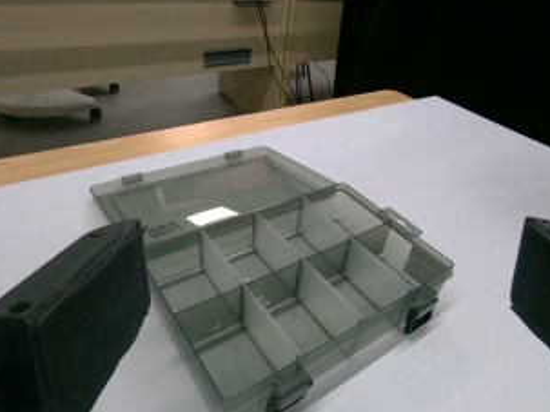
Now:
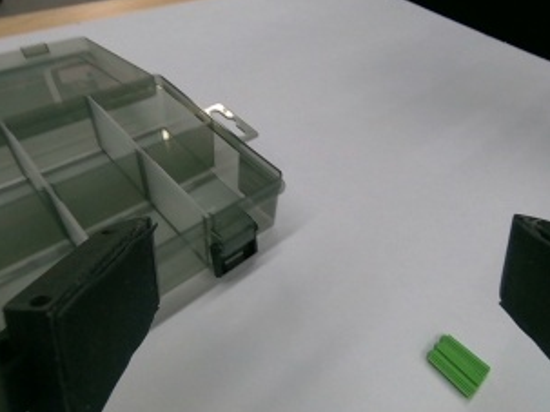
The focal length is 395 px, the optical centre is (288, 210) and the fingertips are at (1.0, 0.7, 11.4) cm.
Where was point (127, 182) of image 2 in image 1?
[323, 259]
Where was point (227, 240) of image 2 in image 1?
[421, 307]
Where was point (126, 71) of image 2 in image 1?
[306, 175]
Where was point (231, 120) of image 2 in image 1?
[399, 219]
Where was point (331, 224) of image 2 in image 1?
[477, 304]
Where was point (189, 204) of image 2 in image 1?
[394, 279]
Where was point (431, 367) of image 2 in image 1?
out of view
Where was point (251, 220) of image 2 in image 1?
[435, 295]
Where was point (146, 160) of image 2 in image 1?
[355, 246]
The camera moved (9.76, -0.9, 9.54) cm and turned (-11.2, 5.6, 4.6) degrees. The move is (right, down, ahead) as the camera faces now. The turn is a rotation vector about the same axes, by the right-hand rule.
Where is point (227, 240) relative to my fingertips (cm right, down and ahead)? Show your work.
Same point in image 1: (421, 307)
Lens distortion: small
Corrected for the turn = (421, 307) rotated by (11.2, -5.6, -4.6) degrees = (380, 218)
Parallax in x = 380 - 227 = 153 px
Pixels from centre = 380 - 288 = 92 px
Depth = (focal length * move right - pixels from centre * move ahead) / parallax = (395 * 9.76 - 92 * 9.54) / 153 = (3855.2 - 877.68) / 153 = 2977.52 / 153 = 19.5 cm
Right of the camera = (x - centre x) * depth / focal length = (227 - 288) * 19.5 / 395 = -3.0 cm
Down from the camera = (y - centre y) * depth / focal length = (240 - 210) * 19.5 / 395 = 1.5 cm
Offset = (right, down, depth) - fingertips = (-3.0, 1.5, 19.5) - (1.0, 0.7, 11.4) = (-4.0, 0.8, 8.1) cm
Between the fingers? no
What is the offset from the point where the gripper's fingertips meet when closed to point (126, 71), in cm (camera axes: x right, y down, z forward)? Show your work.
Same point in image 1: (306, 175)
Lens distortion: small
Corrected for the turn = (306, 175) rotated by (11.2, -5.6, -4.6) degrees = (261, 95)
Parallax in x = 261 - 126 = 135 px
Pixels from centre = 261 - 288 = -27 px
Depth = (focal length * move right - pixels from centre * move ahead) / parallax = (395 * 9.76 - (-27) * 9.54) / 135 = (3855.2 - (-257.58)) / 135 = 4112.78 / 135 = 30.5 cm
Right of the camera ≈ -12.7 cm
Down from the camera ≈ -10.8 cm
Offset = (right, down, depth) - fingertips = (-12.7, -10.8, 30.5) - (1.0, 0.7, 11.4) = (-13.7, -11.5, 19.1) cm
Between the fingers? no
